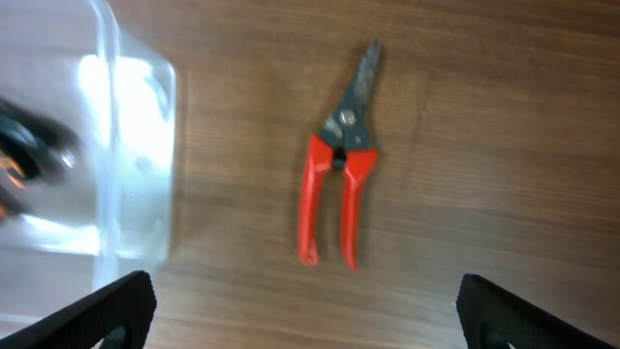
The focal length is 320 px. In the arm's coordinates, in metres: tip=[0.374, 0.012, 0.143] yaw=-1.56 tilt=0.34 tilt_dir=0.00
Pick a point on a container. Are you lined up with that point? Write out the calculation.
Container: at (87, 234)
Where the gripper would land: (307, 203)
Error right in the picture ≈ -0.182 m
Error up in the picture ≈ -0.031 m
Picture right, in the arm's axes = (cos(yaw), sin(yaw)) = (cos(-1.56), sin(-1.56)) = (0.011, -1.000)
Picture up, in the arm's axes = (-sin(yaw), cos(yaw)) = (1.000, 0.011)
Move = error right × picture right + error up × picture up = -0.182 × (0.011, -1.000) + (-0.031) × (1.000, 0.011) = (-0.033, 0.182) m
Target = tip + move = (0.374, 0.012) + (-0.033, 0.182) = (0.341, 0.194) m
Distance to move = √((-0.033)² + 0.182²) = 0.185 m
Lined up (within 0.02 m)? 0.185 ≥ 0.02, so no
